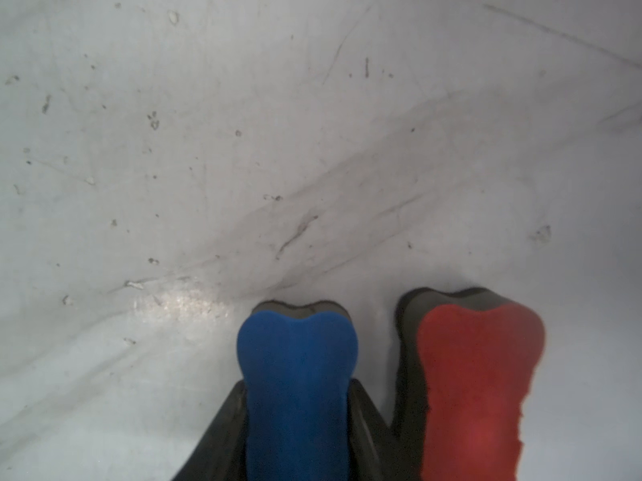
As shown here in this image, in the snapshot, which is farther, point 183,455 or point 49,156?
point 183,455

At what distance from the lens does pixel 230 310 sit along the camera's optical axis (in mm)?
96

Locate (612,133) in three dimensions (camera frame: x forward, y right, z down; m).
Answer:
(0.096, 0.093, -0.032)

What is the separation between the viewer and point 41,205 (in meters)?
0.085

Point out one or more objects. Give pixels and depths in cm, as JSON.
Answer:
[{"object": "blue eraser", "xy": [297, 349], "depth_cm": 7.8}, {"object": "red eraser", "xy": [473, 374], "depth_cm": 8.2}]

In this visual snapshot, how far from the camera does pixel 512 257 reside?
100 mm

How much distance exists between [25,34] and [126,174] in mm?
50

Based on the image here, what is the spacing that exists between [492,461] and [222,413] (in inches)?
3.25

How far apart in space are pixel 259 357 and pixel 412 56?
98 mm

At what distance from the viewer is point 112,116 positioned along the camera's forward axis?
8.3 centimetres

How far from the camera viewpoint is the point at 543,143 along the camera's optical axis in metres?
0.095

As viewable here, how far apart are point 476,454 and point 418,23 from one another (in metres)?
0.124

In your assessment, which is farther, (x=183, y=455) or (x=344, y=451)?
(x=183, y=455)

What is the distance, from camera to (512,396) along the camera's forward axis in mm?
84

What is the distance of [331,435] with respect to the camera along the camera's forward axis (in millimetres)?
77

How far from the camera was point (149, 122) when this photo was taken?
84mm

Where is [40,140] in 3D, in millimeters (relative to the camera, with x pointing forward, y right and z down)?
(82, -94, -31)
